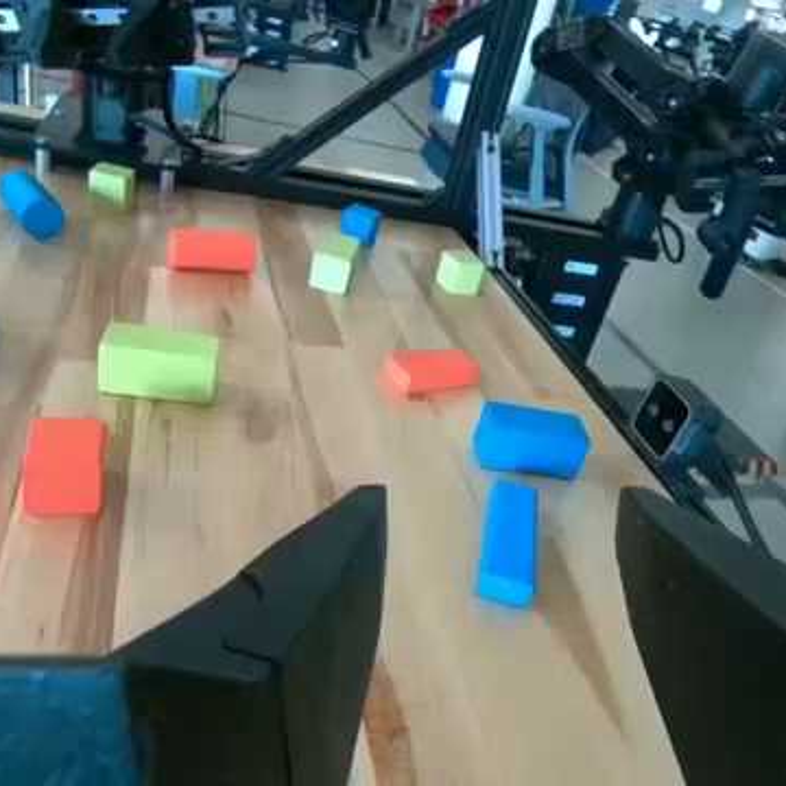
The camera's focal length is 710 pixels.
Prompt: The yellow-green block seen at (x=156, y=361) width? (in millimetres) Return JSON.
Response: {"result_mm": 39}

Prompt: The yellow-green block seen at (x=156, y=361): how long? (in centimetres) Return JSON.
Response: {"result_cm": 6.1}

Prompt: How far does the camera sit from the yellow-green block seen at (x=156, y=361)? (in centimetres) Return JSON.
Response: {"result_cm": 38.4}

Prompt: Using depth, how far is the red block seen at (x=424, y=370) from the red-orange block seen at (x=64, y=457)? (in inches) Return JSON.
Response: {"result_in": 9.3}

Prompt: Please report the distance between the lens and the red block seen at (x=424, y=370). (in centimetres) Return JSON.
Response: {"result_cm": 47.9}

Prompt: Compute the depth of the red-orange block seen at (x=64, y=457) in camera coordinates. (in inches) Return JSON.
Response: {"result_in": 11.8}

